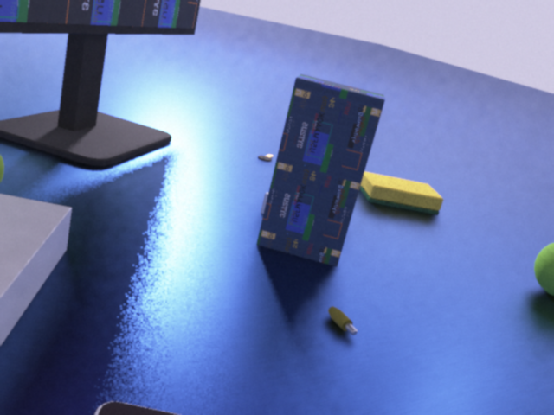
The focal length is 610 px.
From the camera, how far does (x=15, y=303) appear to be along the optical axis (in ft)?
1.29

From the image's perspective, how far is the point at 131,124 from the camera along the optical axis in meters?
0.92

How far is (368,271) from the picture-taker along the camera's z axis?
0.63 m

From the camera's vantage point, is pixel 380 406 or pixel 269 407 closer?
pixel 269 407

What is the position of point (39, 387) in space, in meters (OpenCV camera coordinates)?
(-0.136, 0.104, 0.353)

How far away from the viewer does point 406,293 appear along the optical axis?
0.59m

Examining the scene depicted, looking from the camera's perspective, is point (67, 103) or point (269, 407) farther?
point (67, 103)

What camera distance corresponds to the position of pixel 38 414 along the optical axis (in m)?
0.33

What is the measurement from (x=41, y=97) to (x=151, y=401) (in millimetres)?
763

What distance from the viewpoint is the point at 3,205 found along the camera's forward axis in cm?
47.8

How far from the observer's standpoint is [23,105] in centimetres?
92.2

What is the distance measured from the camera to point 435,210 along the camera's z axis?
0.87m

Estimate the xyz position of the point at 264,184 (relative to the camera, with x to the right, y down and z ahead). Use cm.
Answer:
(-1.7, -3.1, 82.5)

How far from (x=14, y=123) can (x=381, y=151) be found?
685 millimetres

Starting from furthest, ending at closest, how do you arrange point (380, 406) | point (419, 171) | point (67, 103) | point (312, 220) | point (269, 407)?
1. point (419, 171)
2. point (67, 103)
3. point (312, 220)
4. point (380, 406)
5. point (269, 407)

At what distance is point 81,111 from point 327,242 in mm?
412

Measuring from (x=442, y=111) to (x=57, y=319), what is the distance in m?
1.84
